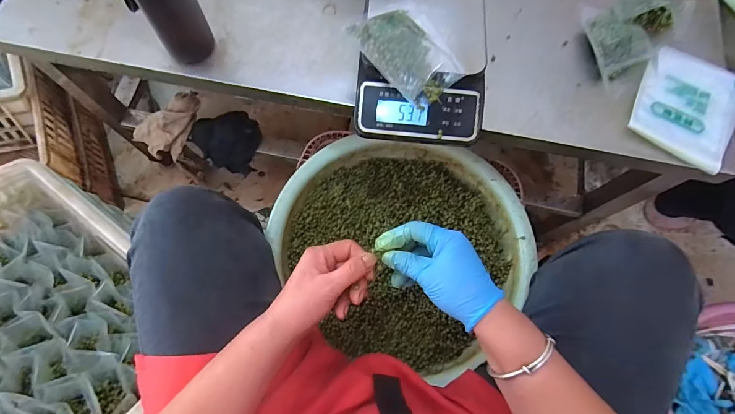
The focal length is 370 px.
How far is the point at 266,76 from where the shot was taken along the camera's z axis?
49.2 centimetres

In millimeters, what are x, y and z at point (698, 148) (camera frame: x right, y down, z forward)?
(399, -71, 464)

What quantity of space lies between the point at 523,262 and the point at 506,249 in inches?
1.63

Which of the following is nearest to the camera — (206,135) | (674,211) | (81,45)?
(81,45)

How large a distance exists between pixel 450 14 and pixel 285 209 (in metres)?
0.344

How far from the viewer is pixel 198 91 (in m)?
0.982

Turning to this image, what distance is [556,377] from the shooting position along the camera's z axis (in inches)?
12.40

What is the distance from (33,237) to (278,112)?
1.956ft

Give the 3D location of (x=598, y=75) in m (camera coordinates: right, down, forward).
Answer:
(0.301, -0.171, 0.497)

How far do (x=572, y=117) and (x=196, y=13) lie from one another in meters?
0.491

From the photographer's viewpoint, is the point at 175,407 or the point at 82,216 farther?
the point at 82,216

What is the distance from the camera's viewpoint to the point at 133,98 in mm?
739

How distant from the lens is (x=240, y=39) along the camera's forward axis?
20.08 inches

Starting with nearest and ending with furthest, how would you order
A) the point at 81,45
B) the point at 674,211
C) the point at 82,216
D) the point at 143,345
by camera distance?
1. the point at 143,345
2. the point at 81,45
3. the point at 82,216
4. the point at 674,211

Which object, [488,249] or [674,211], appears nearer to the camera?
[488,249]

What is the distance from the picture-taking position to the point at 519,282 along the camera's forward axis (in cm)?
53.8

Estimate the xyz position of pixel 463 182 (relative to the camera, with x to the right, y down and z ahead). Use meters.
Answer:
(0.157, -0.039, 0.618)

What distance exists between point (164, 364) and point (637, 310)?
48.5 cm

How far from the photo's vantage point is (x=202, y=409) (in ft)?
1.003

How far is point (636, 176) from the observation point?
1.913ft

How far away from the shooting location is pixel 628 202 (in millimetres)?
605

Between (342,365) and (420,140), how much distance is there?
282 millimetres

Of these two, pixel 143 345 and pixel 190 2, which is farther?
pixel 190 2
